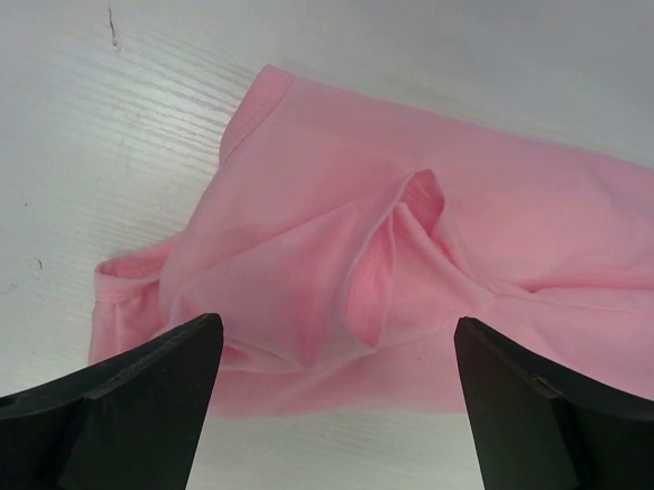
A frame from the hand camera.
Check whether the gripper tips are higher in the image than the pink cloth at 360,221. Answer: No.
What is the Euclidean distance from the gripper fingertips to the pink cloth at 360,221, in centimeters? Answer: About 8.4 centimeters.
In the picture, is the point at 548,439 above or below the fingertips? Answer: Below.
